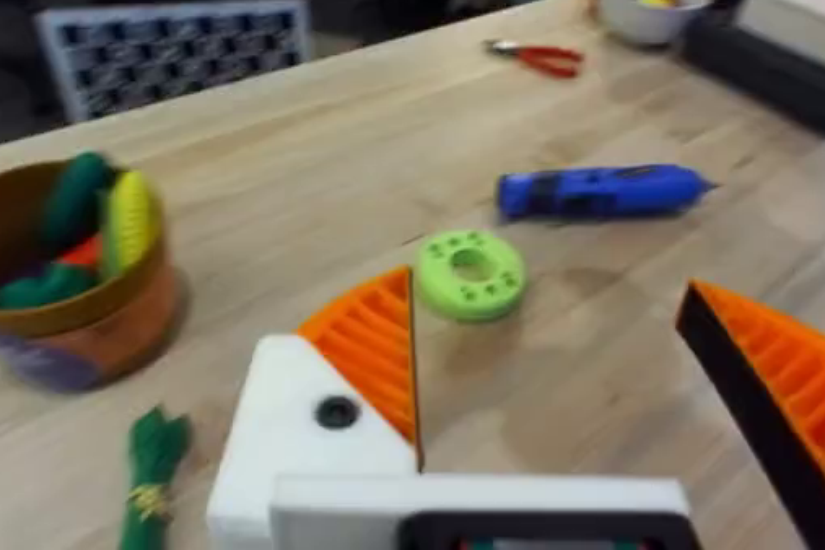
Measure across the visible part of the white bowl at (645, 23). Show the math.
Physical size ≈ 14.5 cm
Edges: (598, 4), (708, 4)
Apparent size = 708 − 598 = 110 px
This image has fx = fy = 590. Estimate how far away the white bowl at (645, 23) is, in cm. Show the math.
Distance from the camera = focal length × physical size ÷ apparent size = 590 × 14.5 ÷ 110 = 77.8 cm
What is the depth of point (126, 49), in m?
1.503
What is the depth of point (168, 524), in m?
0.348
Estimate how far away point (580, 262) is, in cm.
52.7
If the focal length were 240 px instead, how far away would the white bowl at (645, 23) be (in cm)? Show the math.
Distance from the camera = focal length × physical size ÷ apparent size = 240 × 14.5 ÷ 110 = 31.6 cm
